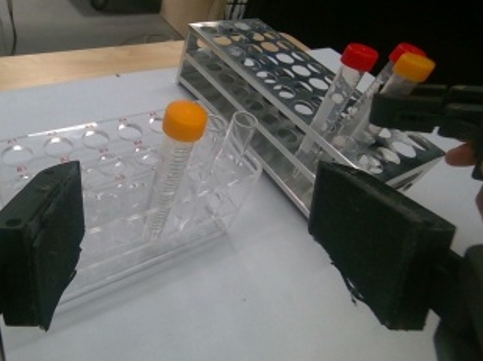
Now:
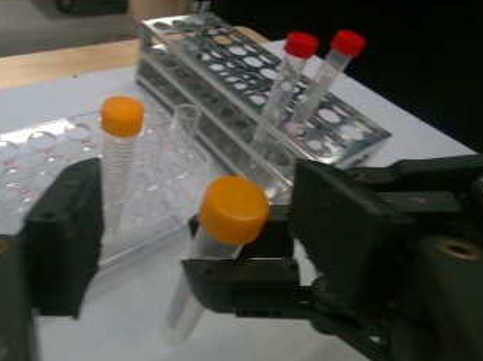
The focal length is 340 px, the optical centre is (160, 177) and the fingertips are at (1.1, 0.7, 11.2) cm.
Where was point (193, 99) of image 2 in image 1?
[237, 104]
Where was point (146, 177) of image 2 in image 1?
[194, 182]
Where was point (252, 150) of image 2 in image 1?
[297, 160]
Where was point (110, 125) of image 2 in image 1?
[172, 129]
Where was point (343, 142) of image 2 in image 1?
[393, 159]
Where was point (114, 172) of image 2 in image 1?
[170, 175]
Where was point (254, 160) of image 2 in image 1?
[297, 170]
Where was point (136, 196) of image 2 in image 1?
[184, 200]
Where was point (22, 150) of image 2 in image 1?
[77, 147]
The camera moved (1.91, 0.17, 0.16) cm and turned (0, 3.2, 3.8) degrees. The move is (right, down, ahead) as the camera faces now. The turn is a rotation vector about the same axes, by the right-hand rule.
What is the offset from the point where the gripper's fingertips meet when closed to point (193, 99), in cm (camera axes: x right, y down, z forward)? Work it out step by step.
Match in image 1: (237, 104)
Lens distortion: small
Without the rotation = (237, 104) rotated by (0, -3.2, -3.8) degrees = (212, 101)
Shift in x = 212 - 193 = 19 px
Pixels from centre = 212 - 160 = 52 px
Depth = (focal length · move right - pixels from centre · move ahead) / shift = (340 · 1.91 - 52 · 0.16) / 19 = (649.4 - 8.32) / 19 = 641.08 / 19 = 33.7 cm
Right of the camera = (x - centre x) · depth / focal length = (193 - 160) · 33.7 / 340 = 3.3 cm
Down from the camera = (y - centre y) · depth / focal length = (99 - 177) · 33.7 / 340 = -7.7 cm
Offset = (right, down, depth) - fingertips = (3.3, -7.7, 33.7) - (1.1, 0.7, 11.2) = (2.2, -8.4, 22.5) cm
Between the fingers? no
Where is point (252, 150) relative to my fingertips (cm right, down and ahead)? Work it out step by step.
Match in image 1: (297, 160)
Lens distortion: small
Without the rotation = (297, 160) rotated by (0, -3.2, -3.8) degrees = (274, 152)
Shift in x = 274 - 252 = 22 px
Pixels from centre = 274 - 160 = 114 px
Depth = (focal length · move right - pixels from centre · move ahead) / shift = (340 · 1.91 - 114 · 0.16) / 22 = (649.4 - 18.24) / 22 = 631.16 / 22 = 28.7 cm
Right of the camera = (x - centre x) · depth / focal length = (252 - 160) · 28.7 / 340 = 7.8 cm
Down from the camera = (y - centre y) · depth / focal length = (150 - 177) · 28.7 / 340 = -2.3 cm
Offset = (right, down, depth) - fingertips = (7.8, -2.3, 28.7) - (1.1, 0.7, 11.2) = (6.7, -3.0, 17.5) cm
Between the fingers? no
